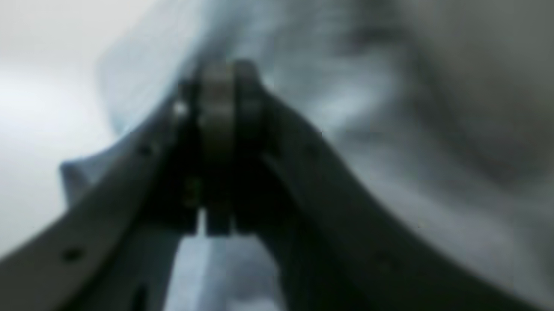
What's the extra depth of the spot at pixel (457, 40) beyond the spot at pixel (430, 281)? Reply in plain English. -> 12.2 cm, approximately.
